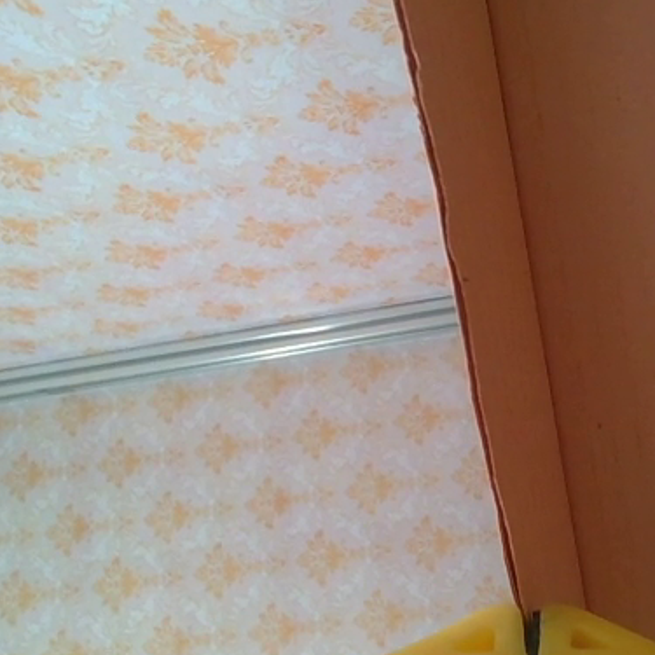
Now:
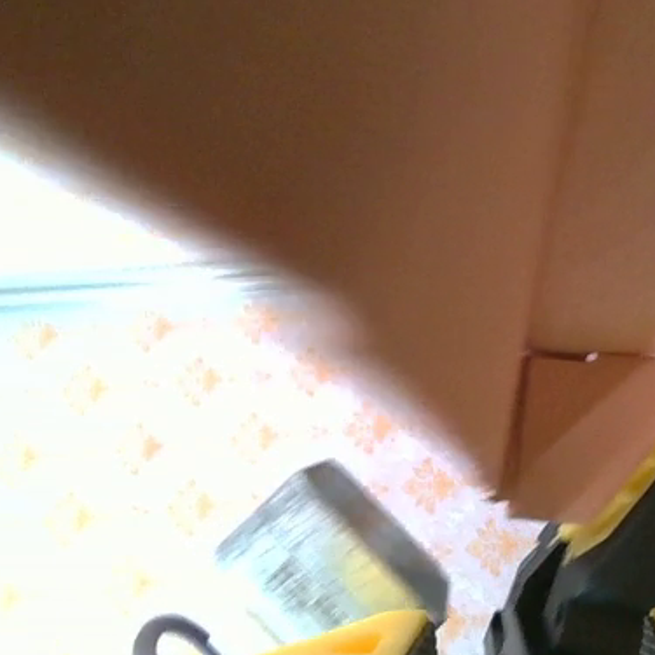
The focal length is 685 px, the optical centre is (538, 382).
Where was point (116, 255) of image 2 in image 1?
[228, 321]
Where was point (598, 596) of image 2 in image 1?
moved
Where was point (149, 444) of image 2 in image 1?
[279, 498]
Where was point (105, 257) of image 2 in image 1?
[220, 323]
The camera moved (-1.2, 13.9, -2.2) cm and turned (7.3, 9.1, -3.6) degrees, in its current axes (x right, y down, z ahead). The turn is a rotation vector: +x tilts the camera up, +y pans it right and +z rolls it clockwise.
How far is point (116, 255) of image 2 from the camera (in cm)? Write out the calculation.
In image 1: (228, 321)
Lens distortion: small
With the camera's turn undone = (228, 321) rotated by (-7.3, -9.1, 3.6) degrees = (90, 382)
Shift in y = 382 - 255 = 127 px
Pixels from centre = 382 - 382 = 0 px
Depth = (focal length × move down - pixels from centre × move ahead) / shift = (685 × 13.9 - 0 × (-2.2)) / 127 = (9521.5 - 0) / 127 = 9521.5 / 127 = 75.0 cm
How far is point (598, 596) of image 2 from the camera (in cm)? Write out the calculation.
In image 1: it moved, so can't triangulate
Estimated depth ≈ 13.4 cm
